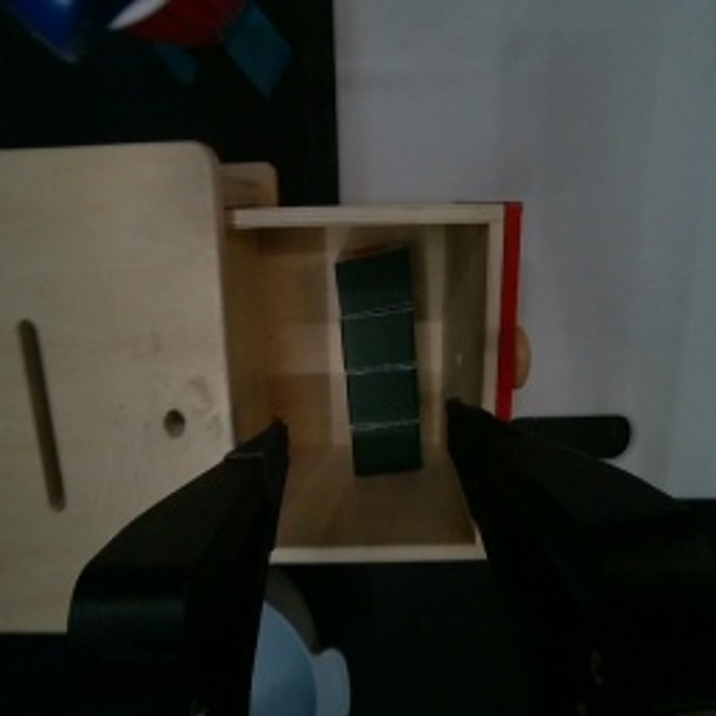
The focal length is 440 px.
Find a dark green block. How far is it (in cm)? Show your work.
Location: (392, 448)
Opposite edges: (352, 452), (416, 447)
Span in the image = √((416 - 352)² + (452 - 447)²) = 64 px
Actual span ≈ 3.3 cm
Distance = focal length × actual span / span in the image = 440 × 3.3 / 64 = 22.7 cm
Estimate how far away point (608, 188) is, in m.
0.239
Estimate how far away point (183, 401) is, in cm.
15.1
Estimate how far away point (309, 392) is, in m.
0.255
